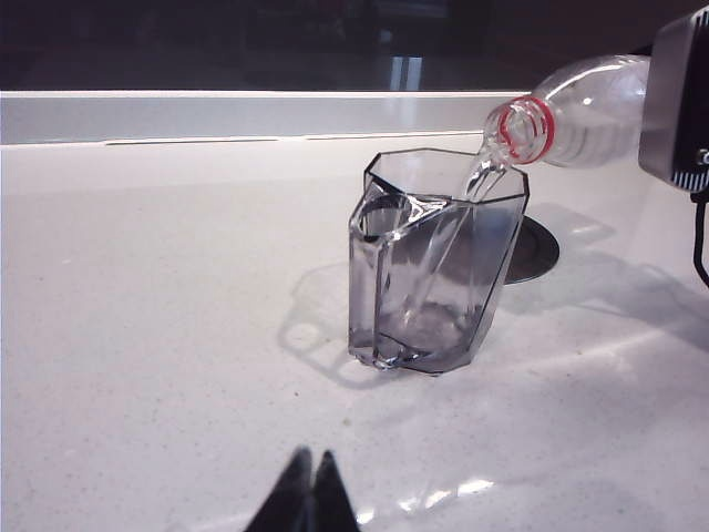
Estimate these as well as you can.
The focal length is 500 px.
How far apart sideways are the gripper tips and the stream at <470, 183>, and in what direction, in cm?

6.4 centimetres to the right

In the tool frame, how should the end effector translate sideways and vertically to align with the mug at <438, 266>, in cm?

4.2 centimetres to the right, 3.1 centimetres down

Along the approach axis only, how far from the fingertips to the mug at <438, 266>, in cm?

13.5 centimetres

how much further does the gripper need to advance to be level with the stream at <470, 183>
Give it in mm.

194 millimetres

